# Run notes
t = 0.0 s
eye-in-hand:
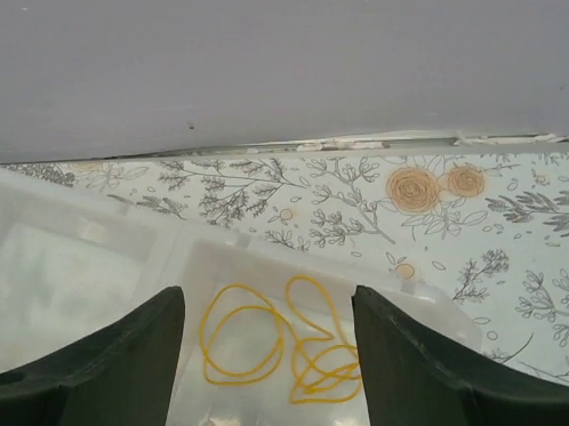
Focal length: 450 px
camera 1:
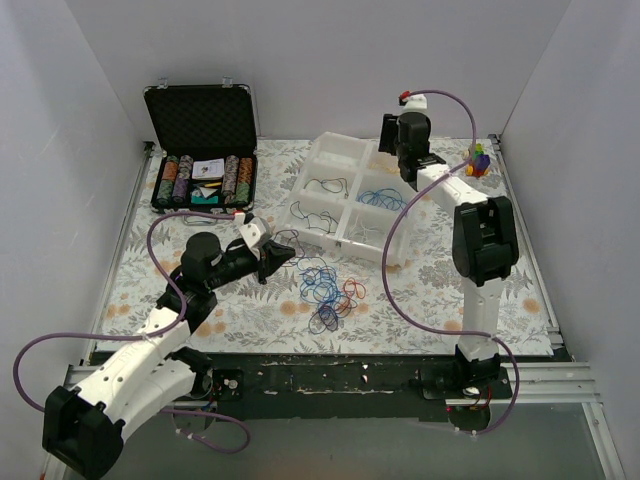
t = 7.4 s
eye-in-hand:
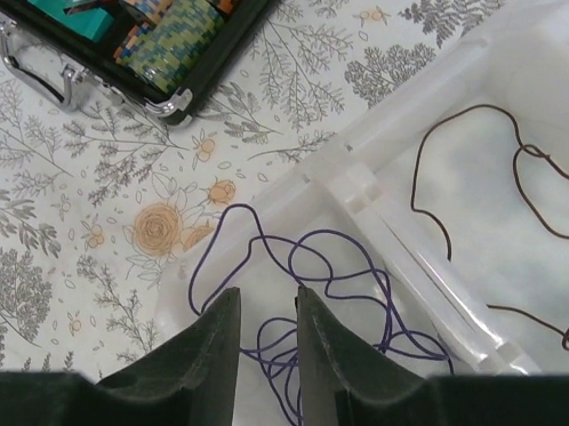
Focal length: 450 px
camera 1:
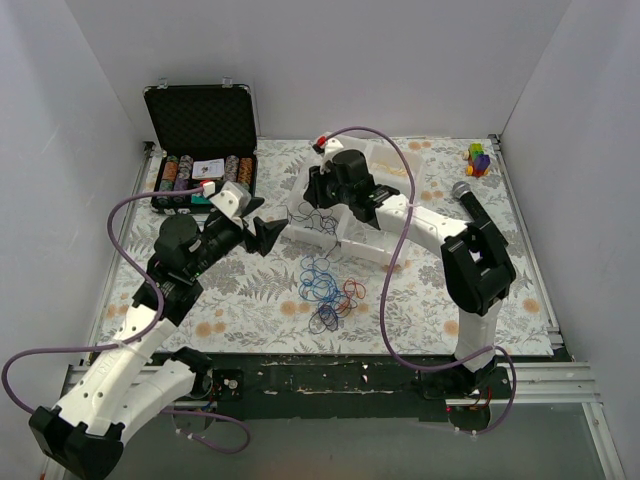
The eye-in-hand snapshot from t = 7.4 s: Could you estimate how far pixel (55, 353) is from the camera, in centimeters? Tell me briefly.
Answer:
Approximately 32.0 cm.
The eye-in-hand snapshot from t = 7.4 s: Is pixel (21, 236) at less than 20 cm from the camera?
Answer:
Nope
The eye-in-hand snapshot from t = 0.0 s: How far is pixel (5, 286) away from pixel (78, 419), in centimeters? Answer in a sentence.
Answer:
I'd say 29.9 cm.
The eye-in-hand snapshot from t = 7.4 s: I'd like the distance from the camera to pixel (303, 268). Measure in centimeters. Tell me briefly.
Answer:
28.6 cm or so.
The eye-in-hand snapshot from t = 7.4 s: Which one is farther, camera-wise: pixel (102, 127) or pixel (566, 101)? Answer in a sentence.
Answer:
Pixel (102, 127) is further away.
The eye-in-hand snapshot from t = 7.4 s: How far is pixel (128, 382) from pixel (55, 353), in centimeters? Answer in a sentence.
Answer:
My estimate is 29.8 cm.
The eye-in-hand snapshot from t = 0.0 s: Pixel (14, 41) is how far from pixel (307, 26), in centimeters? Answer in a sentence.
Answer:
I'd say 18.3 cm.
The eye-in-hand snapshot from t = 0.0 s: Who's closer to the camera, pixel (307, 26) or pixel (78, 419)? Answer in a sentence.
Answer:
Pixel (78, 419) is nearer.
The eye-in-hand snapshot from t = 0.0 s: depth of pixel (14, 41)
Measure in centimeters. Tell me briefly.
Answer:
Roughly 27.9 cm.
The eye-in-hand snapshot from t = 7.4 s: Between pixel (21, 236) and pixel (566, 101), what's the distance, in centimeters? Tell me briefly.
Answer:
Roughly 38.1 cm in a straight line.
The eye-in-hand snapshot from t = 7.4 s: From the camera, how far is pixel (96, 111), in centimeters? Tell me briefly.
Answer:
Roughly 36.7 cm.
